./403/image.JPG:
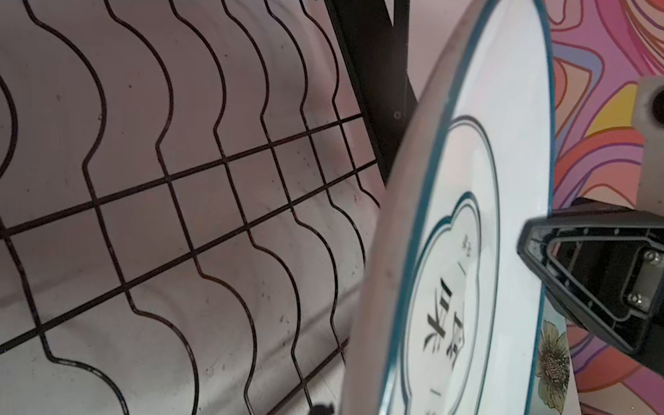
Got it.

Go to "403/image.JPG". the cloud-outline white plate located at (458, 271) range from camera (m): 0.152
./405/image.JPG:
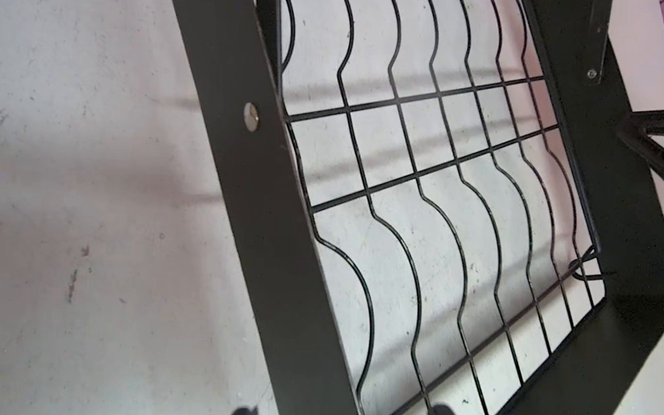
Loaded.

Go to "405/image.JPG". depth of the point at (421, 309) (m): 0.228
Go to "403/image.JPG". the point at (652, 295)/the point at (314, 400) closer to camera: point at (652, 295)
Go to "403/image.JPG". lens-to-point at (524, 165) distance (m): 0.197
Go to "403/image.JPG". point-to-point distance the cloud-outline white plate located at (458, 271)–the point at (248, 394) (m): 0.159
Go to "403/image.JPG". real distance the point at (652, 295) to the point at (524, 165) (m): 0.093
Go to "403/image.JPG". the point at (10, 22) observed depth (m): 0.191
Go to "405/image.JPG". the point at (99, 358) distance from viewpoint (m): 0.156
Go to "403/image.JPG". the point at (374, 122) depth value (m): 0.339
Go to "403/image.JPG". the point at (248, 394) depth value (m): 0.257
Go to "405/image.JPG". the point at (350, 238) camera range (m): 0.208
